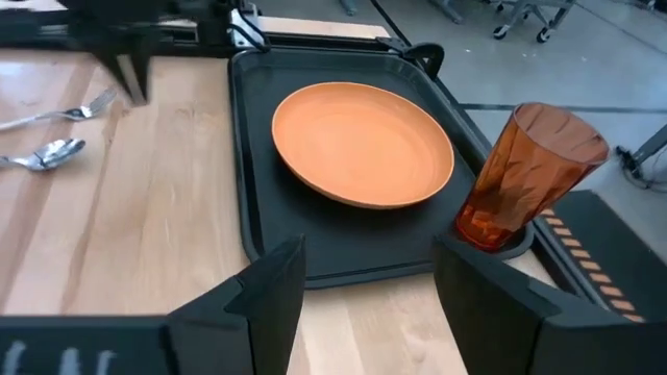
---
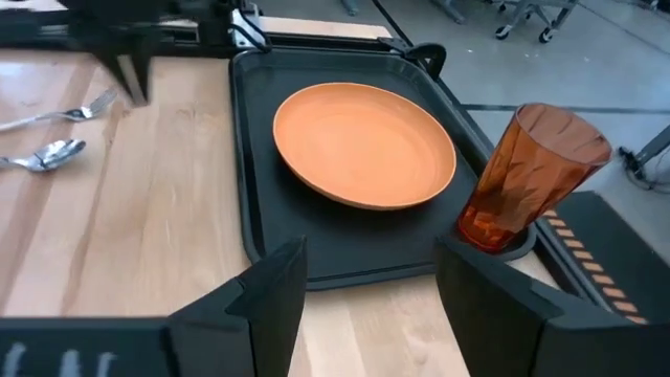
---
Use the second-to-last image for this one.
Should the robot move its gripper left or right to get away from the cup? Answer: left
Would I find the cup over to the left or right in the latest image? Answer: right
